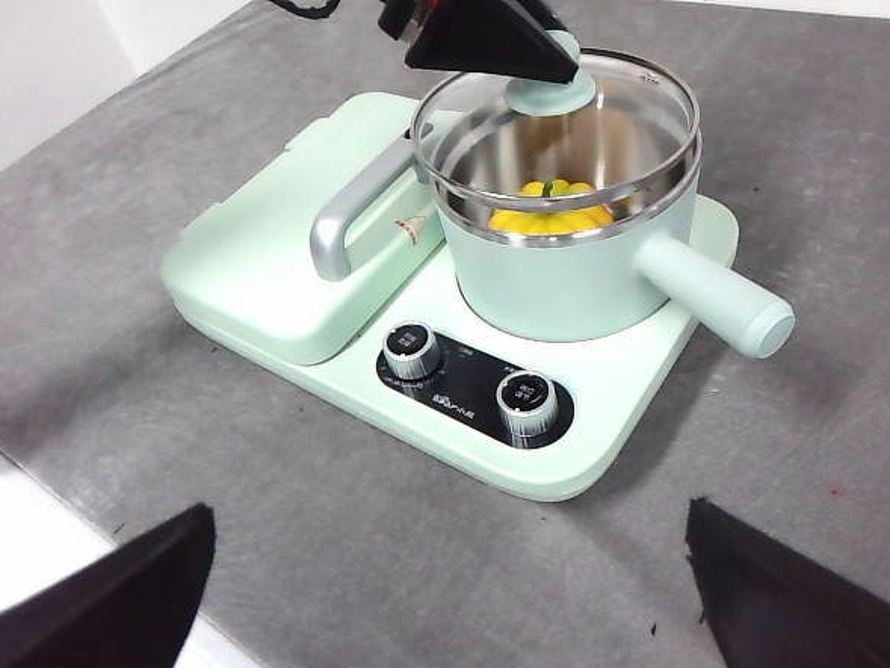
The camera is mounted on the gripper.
horizontal and vertical gripper correction for the pumpkin near <555, 219>:
5.5 centimetres to the right, 1.1 centimetres up
jaw tips to the pumpkin near <555, 219> forward along the gripper's axis:
26.0 centimetres
